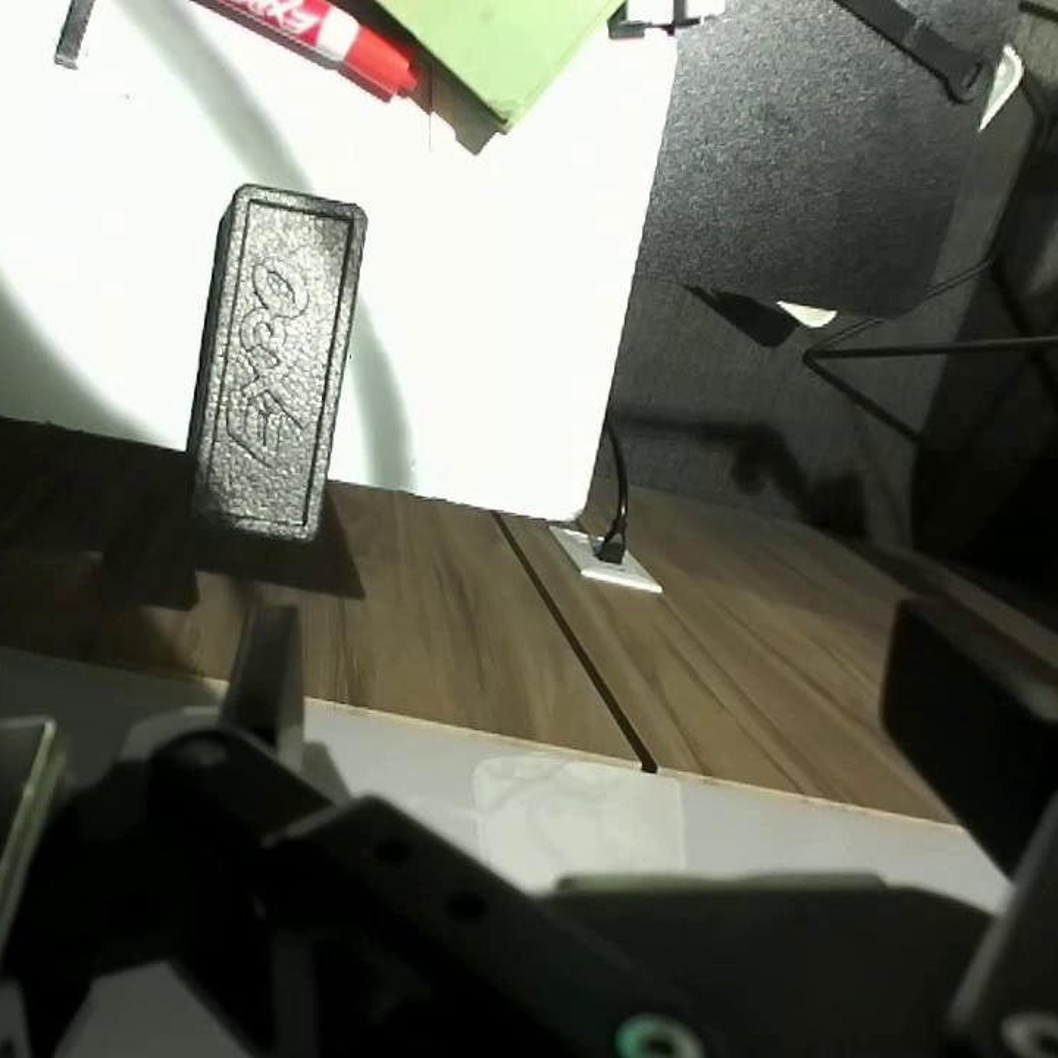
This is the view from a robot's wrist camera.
How much is the width of the dark eraser at <279, 321> in cm? ~5.1 cm
What depth does the camera see the dark eraser at <279, 321> at in cm? ~40.1 cm
